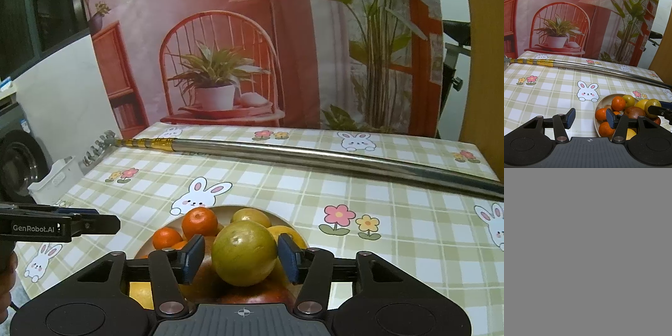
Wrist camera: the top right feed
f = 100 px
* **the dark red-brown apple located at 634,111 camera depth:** 0.21m
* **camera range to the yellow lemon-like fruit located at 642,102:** 0.24m
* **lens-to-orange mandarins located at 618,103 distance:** 0.23m
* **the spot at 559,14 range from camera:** 0.49m
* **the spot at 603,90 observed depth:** 0.34m
